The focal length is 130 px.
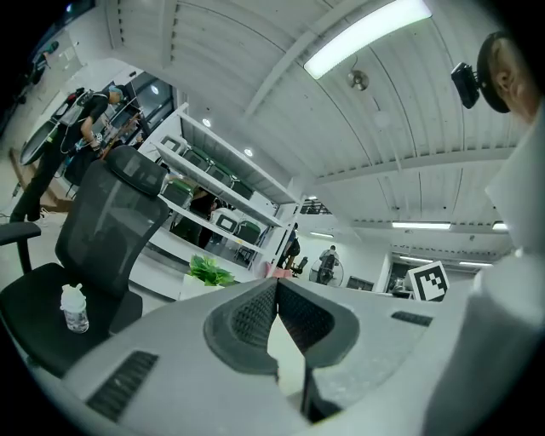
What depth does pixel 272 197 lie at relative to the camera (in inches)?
83.37

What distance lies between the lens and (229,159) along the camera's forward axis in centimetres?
154.8

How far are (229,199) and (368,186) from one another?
2.551 m

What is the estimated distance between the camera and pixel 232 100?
5.373ft

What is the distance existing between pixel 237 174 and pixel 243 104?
1214mm

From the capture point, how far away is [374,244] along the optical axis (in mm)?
3705

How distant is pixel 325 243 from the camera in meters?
5.078

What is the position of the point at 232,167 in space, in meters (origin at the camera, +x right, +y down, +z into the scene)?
(-0.611, -0.691, 1.728)

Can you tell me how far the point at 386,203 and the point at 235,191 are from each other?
3.001 meters

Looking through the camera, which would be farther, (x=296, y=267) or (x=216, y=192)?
(x=296, y=267)

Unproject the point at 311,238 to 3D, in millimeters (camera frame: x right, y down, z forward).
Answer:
(1678, 1041, 5713)

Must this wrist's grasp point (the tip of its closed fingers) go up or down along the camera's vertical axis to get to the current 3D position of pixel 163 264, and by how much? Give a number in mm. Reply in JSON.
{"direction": "down", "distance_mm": 647}

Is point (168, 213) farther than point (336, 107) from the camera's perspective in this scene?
No

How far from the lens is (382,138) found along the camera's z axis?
49.61 inches

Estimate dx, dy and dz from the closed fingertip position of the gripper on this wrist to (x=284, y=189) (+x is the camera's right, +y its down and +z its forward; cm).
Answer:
(12.8, -40.1, 157.9)

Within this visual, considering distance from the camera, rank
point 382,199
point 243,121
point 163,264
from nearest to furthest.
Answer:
point 163,264 → point 243,121 → point 382,199

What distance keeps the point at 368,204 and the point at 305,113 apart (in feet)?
7.987

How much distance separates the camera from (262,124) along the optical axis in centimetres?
199.2

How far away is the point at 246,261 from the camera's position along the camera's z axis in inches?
164.08

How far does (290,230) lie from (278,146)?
5.527 feet

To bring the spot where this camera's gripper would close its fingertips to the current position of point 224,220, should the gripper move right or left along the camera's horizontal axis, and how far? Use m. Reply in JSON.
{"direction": "left", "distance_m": 0.583}

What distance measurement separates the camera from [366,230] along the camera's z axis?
3.635m

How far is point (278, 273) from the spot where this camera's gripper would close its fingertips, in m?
2.226

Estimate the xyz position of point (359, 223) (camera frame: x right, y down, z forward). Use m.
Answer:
(2.565, 0.247, 3.454)

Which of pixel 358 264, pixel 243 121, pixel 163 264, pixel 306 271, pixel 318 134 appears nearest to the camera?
pixel 163 264

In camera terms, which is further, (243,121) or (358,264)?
(358,264)

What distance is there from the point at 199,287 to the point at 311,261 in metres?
5.276
